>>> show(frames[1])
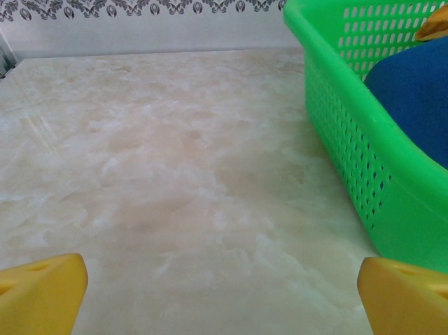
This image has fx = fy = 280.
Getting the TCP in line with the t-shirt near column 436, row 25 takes 19.1 cm right and 8.2 cm up.
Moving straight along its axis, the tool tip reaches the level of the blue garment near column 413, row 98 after 10.1 cm.
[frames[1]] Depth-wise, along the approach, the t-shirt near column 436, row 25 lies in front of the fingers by 20.8 cm.
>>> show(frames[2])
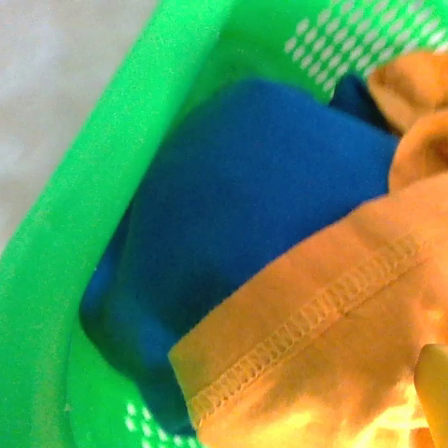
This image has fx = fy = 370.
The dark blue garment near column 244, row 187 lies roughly 6.0 cm from the fingertips.
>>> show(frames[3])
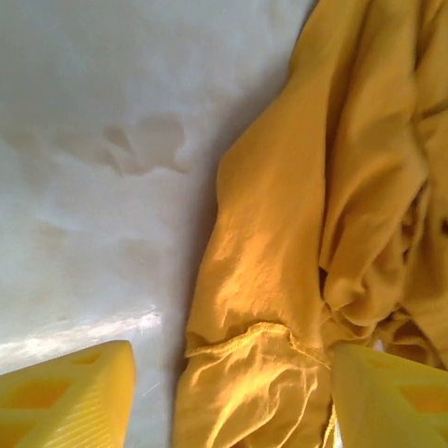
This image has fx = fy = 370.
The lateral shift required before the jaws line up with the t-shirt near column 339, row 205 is 6.4 cm right.
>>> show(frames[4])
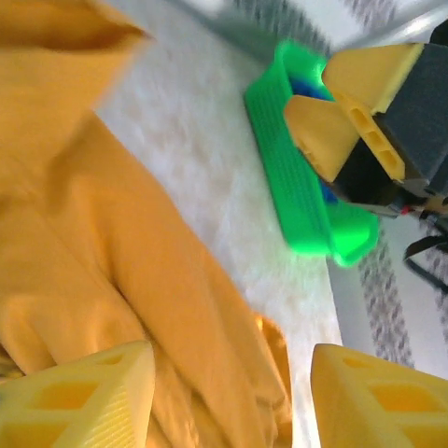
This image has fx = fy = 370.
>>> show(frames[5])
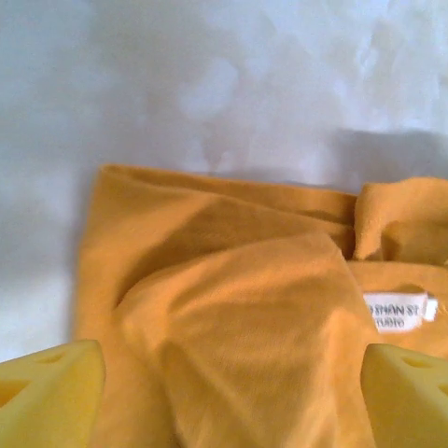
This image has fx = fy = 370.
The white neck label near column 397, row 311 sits 9.6 cm from the gripper's fingertips.
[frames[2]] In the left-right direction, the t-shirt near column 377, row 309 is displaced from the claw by 4.2 cm right.
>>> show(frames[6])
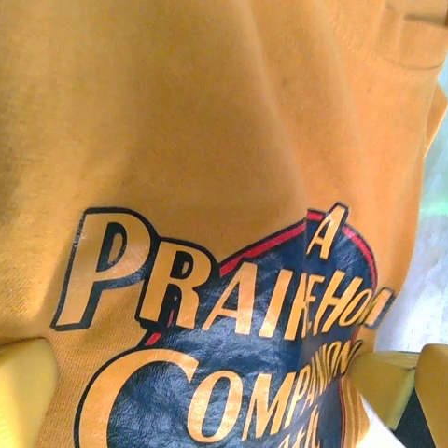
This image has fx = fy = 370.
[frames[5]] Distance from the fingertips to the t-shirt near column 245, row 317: 3.0 cm.
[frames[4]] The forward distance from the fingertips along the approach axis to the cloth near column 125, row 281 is 18.8 cm.
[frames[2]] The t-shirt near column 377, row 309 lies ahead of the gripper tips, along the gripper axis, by 1.7 cm.
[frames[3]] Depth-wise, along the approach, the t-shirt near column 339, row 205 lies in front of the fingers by 13.6 cm.
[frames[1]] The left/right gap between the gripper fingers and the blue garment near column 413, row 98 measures 11.7 cm right.
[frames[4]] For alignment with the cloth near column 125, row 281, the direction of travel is left.
